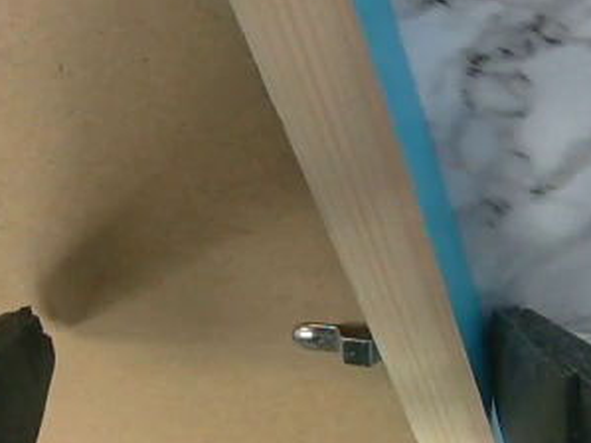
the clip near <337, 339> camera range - 15.7 centimetres
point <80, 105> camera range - 13.3 centimetres
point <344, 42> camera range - 10.4 centimetres
